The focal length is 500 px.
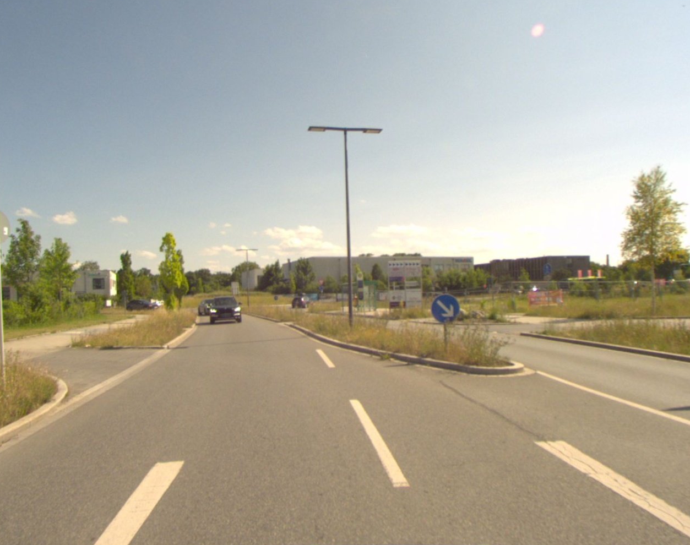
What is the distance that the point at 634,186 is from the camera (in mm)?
24219

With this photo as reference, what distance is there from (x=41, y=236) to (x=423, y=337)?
29.8 meters

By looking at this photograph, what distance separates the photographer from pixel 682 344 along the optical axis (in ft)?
40.7

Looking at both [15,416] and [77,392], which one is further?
[77,392]

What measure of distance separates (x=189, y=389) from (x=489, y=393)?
500cm

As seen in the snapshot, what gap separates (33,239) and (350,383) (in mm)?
30414

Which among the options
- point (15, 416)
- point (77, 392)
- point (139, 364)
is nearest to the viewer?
point (15, 416)

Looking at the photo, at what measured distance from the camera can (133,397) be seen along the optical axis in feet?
26.5

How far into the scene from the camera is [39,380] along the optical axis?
8.05 metres

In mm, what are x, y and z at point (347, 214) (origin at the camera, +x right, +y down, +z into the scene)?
(-24, -1938, 17185)

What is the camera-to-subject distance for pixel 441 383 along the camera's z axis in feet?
27.7

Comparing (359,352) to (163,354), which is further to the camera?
(163,354)

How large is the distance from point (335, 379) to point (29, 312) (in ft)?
76.1

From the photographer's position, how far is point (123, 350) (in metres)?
14.3

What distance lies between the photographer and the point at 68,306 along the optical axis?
33.1 m

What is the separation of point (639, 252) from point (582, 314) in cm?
358

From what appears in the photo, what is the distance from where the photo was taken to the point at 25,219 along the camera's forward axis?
30.4 m

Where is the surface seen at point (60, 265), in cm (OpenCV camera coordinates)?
(-2179, -55, 3687)

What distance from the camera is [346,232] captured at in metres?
17.2

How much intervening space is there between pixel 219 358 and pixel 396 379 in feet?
18.1

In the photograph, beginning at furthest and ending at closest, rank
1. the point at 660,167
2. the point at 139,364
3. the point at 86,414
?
the point at 660,167 > the point at 139,364 > the point at 86,414

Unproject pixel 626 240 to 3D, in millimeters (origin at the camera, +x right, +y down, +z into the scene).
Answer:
(12962, -1424, 24394)

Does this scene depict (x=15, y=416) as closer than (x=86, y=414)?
Yes
